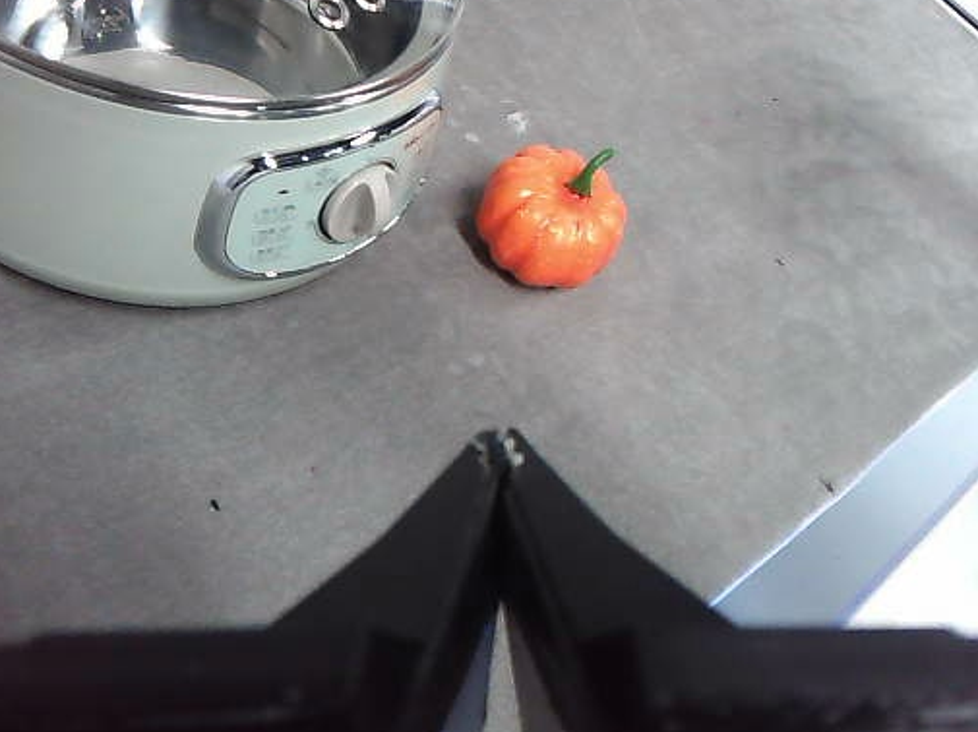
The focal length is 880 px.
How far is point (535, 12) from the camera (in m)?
0.66
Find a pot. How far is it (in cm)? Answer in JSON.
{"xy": [159, 37], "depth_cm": 48.4}
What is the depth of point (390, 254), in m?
0.47
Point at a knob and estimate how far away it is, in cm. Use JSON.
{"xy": [357, 212], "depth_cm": 38.2}
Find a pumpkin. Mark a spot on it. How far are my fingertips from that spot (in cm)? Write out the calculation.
Where the fingertips would meet: pixel (497, 459), depth ~ 13.3 cm
Pumpkin: pixel (550, 217), depth ~ 47.0 cm
Ahead = object depth - fingertip depth = 47.0 - 13.3 = 33.7 cm
Right of the fingertips ~ 2.8 cm
Down from the fingertips ~ -6.1 cm
Straight-line distance = sqrt(ahead**2 + right**2 + down**2) = sqrt(33.7**2 + 2.8**2 + (-6.1)**2) = 34.4 cm
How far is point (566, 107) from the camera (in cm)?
59.9
